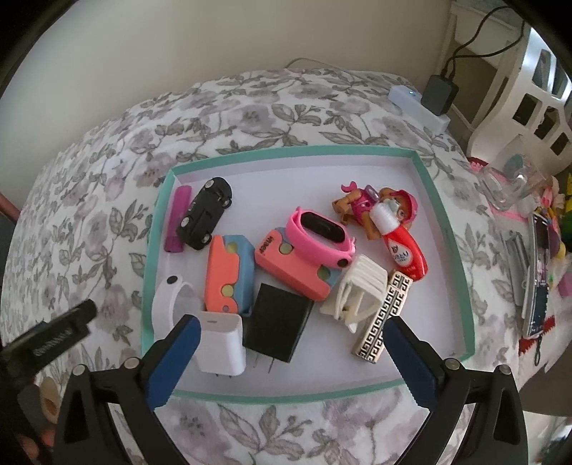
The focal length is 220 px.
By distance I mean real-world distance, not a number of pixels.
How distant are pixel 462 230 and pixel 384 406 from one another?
0.216 metres

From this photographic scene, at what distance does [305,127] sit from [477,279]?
29.6 cm

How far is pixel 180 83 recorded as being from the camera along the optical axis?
0.362 meters

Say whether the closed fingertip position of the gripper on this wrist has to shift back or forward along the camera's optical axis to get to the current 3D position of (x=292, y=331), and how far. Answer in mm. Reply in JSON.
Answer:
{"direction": "forward", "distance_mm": 22}

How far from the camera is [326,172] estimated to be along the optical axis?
0.236 meters

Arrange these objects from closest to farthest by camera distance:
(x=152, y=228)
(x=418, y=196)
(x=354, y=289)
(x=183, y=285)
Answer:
(x=354, y=289), (x=183, y=285), (x=152, y=228), (x=418, y=196)

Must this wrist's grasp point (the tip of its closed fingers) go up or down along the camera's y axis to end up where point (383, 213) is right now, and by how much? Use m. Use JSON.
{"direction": "up", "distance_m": 0.069}

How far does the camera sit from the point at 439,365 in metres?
0.062

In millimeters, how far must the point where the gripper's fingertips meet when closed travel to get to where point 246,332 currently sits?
48

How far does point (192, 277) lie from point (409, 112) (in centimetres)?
41.5

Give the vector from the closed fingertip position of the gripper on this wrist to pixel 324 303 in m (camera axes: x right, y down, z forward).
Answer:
(0.026, 0.005, 0.043)

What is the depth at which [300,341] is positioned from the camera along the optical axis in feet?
0.574

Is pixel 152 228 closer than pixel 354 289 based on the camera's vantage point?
No

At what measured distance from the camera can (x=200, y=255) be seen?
20.7 cm

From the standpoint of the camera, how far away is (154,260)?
187 millimetres

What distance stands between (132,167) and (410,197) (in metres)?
0.381

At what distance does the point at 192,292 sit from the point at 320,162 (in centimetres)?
19.2

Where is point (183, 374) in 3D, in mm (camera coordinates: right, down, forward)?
(-100, 115, 166)

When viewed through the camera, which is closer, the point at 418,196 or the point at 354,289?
the point at 354,289

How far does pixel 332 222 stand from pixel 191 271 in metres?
0.142

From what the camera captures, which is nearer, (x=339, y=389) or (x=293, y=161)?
(x=339, y=389)

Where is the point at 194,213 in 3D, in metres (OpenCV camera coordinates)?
(-0.089, -0.036, 0.190)

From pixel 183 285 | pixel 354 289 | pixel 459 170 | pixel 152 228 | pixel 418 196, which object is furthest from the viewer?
pixel 459 170

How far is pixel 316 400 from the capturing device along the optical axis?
0.132 meters

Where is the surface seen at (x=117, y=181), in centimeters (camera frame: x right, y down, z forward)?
(-28.1, -11.5, 26.3)

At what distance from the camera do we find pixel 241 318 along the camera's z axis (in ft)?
0.553

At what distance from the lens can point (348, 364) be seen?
16.5cm
